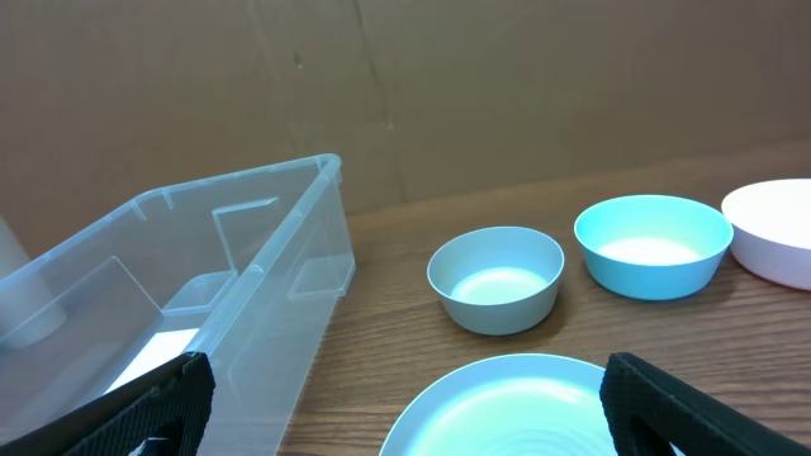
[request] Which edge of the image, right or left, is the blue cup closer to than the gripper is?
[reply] right
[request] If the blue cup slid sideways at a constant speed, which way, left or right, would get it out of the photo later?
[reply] left
